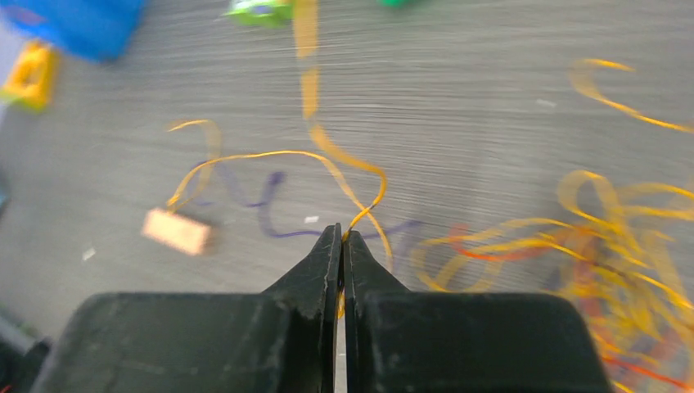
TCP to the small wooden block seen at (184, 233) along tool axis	0.086 metres
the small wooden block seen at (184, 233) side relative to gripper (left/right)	left
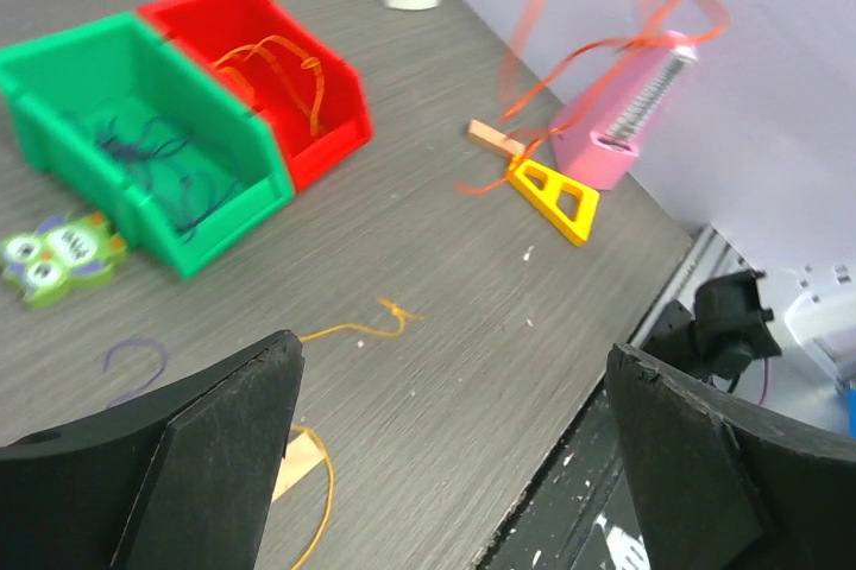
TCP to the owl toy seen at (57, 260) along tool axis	0.158 metres
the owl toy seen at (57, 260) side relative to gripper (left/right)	left
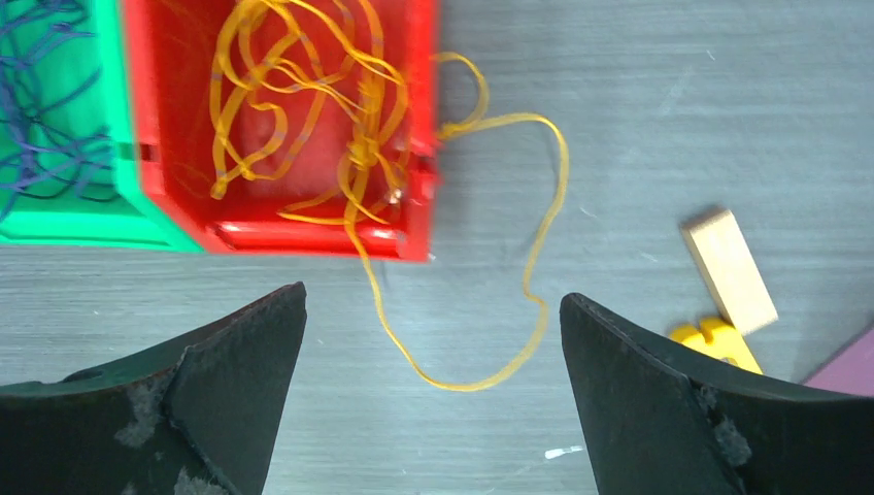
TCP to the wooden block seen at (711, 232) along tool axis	0.086 metres
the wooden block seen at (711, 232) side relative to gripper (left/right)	right
